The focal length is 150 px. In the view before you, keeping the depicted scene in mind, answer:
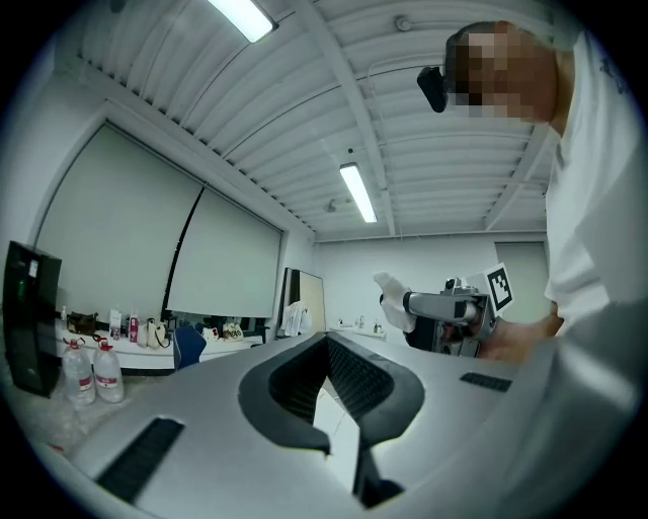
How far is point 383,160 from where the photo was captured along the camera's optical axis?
1666 mm

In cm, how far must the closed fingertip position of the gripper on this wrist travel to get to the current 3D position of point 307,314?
244.2

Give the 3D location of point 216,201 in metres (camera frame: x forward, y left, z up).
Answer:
(2.055, 1.705, 0.890)

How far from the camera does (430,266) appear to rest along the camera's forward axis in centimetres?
272.1

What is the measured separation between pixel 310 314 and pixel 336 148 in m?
2.43

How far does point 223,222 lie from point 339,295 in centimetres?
274.9

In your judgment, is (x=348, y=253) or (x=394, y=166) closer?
(x=394, y=166)

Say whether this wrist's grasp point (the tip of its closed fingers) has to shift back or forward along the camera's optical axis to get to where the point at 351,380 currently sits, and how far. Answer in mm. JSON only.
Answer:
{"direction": "back", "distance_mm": 33}

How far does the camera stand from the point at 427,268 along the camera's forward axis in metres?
2.74

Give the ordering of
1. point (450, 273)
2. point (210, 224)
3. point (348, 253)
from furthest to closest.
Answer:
point (348, 253) > point (450, 273) > point (210, 224)

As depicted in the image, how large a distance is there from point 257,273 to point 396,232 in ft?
9.70

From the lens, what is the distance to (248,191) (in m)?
2.29

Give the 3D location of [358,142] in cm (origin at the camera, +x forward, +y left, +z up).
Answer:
(149.4, -40.2, 131.9)

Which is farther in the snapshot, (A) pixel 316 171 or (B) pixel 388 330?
(B) pixel 388 330

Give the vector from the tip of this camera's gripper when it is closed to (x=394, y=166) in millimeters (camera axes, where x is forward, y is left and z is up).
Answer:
(1612, -909, 1234)

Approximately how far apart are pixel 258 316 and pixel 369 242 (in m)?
2.84

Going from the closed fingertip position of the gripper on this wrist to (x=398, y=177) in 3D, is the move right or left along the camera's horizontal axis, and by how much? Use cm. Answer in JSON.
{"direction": "right", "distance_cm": 103.9}

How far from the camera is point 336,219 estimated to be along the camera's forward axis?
10.733 ft

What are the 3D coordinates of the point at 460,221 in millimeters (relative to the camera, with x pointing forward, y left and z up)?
(2514, -2822, 743)

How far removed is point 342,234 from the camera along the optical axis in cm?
372.5

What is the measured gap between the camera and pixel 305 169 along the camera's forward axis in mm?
2015

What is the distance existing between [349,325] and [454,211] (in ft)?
10.10

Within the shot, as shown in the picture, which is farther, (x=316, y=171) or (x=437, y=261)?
(x=437, y=261)

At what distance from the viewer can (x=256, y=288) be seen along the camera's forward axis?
8.728 ft

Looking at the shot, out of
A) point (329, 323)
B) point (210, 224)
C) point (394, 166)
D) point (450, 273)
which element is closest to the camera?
point (394, 166)

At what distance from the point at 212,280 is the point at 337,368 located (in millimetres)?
2556

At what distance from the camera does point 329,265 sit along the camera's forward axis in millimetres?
3803
